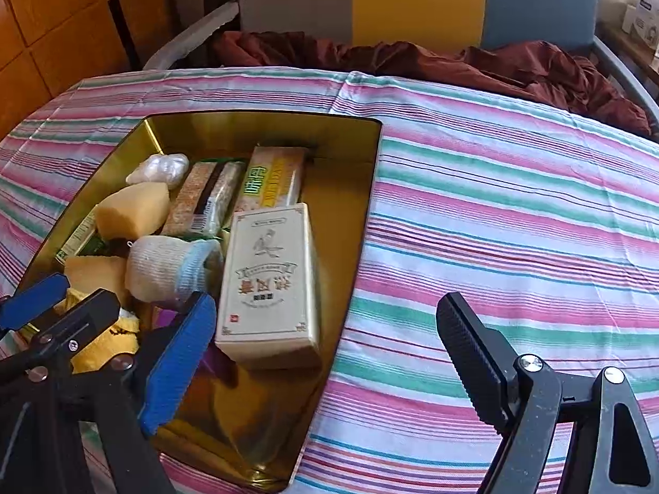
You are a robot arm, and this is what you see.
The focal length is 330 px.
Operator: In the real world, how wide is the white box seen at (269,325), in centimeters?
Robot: 5
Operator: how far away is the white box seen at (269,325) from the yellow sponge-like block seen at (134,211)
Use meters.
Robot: 0.16
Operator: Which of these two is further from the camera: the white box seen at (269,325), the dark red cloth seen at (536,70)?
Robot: dark red cloth
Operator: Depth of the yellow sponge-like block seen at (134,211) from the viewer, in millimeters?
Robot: 230
